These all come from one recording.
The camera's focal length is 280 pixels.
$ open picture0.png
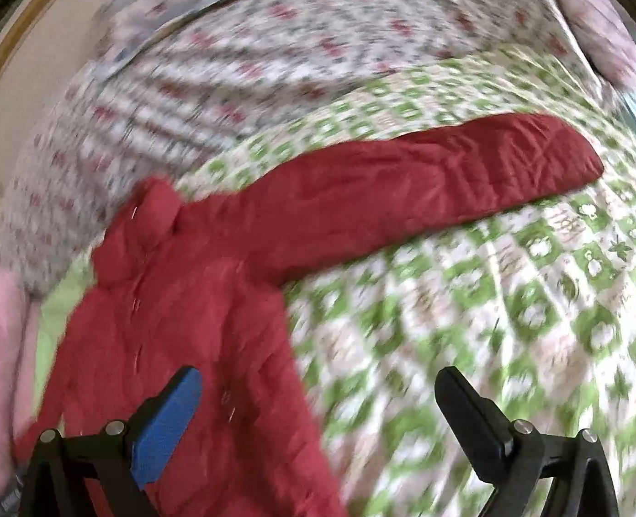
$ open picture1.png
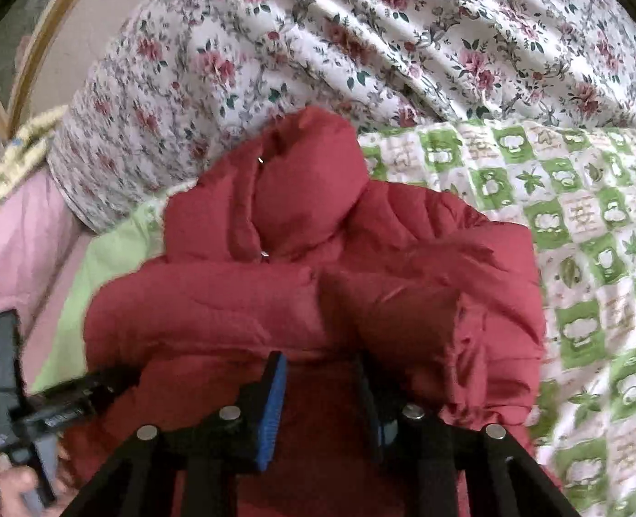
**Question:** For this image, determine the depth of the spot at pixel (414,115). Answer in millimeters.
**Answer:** The spot at pixel (414,115) sits about 259 millimetres away.

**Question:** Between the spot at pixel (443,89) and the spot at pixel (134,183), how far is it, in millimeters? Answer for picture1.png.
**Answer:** roughly 478 millimetres

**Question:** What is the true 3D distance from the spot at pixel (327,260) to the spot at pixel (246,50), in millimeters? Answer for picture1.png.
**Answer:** About 241 millimetres.

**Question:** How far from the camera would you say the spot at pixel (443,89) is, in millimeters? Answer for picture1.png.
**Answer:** The spot at pixel (443,89) sits about 234 millimetres away.

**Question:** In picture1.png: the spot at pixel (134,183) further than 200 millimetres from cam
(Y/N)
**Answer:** Y

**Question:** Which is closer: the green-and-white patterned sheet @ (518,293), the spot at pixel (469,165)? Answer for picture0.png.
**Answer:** The green-and-white patterned sheet @ (518,293) is closer to the camera.

